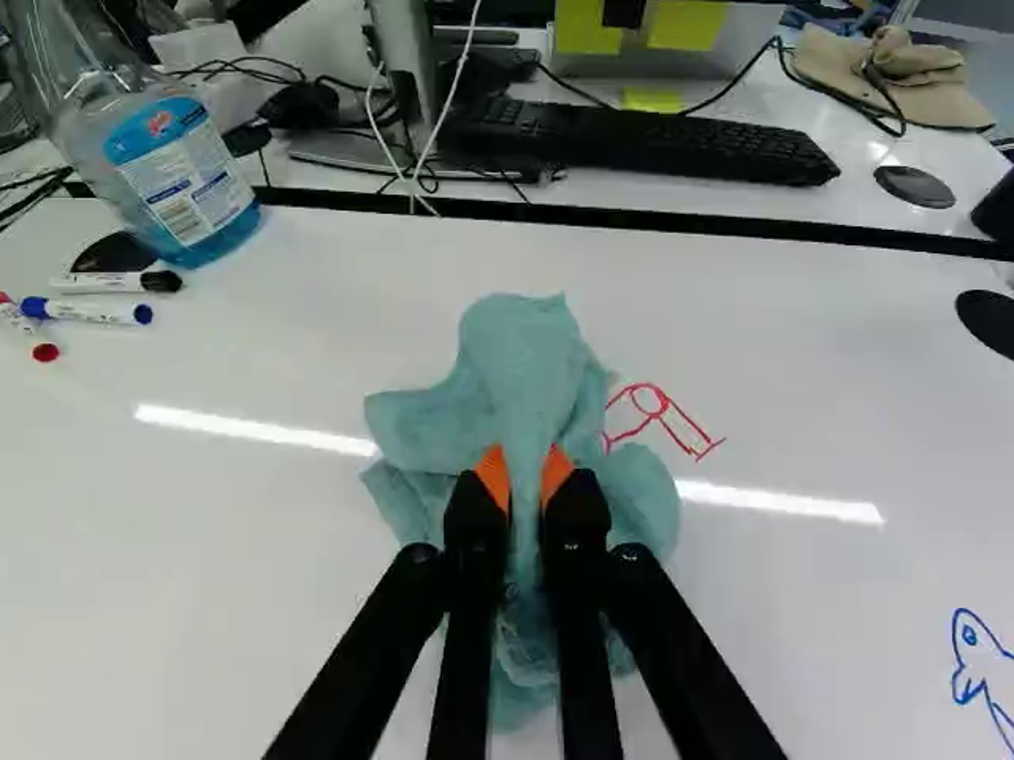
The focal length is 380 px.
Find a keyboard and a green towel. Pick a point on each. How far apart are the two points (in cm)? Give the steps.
Keyboard: pixel (495, 130), depth ≈ 41.6 cm
Green towel: pixel (526, 387), depth ≈ 18.2 cm
Difference in the image plane ≈ 29.1 cm
Depth difference = 41.6 - 18.2 = 23.4 cm
Total distance = √(difference in the image plane² + depth difference²) = √(29.1² + 23.4²) = 37.3 cm
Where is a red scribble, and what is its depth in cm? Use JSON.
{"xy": [663, 399], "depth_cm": 27.4}
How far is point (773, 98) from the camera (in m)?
0.556
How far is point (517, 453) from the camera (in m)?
0.160
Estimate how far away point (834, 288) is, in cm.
33.9
